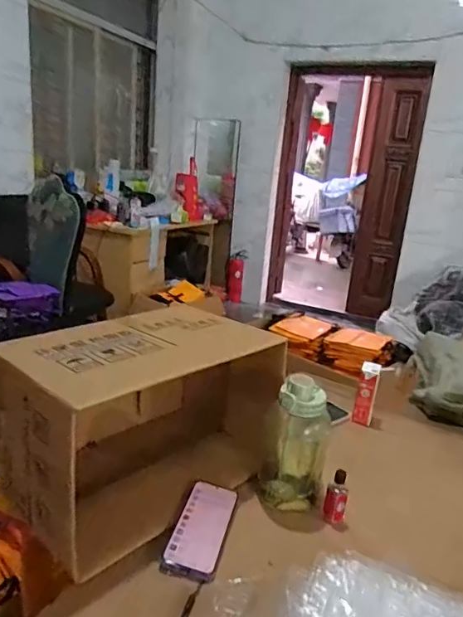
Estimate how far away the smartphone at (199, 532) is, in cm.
70.7
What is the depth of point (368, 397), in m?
1.058
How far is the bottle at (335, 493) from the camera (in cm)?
76.4
